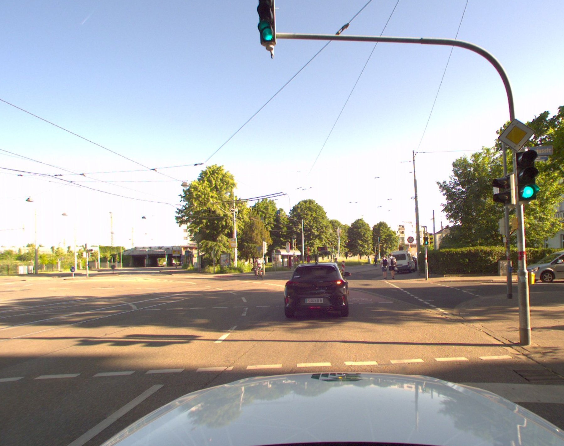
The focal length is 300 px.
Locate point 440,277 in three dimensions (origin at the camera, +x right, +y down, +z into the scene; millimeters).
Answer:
(11013, 3632, 19377)

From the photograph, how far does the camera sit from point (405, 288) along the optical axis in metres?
13.6

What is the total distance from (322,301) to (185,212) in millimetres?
40388

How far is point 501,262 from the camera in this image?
60.7 feet

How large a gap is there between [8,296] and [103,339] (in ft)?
51.2

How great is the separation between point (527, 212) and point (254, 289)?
2032cm

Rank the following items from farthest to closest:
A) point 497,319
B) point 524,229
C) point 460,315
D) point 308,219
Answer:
point 308,219
point 524,229
point 460,315
point 497,319

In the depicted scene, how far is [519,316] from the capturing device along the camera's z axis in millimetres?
6350

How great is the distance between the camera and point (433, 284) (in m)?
15.1

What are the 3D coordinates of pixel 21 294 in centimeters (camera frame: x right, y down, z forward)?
(-1400, 399, 1896)

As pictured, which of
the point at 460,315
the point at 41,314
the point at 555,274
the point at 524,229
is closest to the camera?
the point at 460,315

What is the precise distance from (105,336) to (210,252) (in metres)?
40.0

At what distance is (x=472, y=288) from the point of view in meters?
12.4

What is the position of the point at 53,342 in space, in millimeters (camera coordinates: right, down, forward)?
(-4299, 2290, 6429)

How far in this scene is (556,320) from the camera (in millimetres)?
5671

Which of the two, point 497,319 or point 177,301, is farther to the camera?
point 177,301

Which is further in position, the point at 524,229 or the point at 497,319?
the point at 524,229

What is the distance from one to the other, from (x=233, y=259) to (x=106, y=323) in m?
42.1

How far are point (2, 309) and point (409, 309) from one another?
46.4 ft

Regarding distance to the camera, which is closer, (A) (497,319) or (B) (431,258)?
(A) (497,319)

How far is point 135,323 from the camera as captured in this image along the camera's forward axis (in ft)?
26.0

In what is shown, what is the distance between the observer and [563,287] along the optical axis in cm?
1163

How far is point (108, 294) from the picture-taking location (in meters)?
16.8
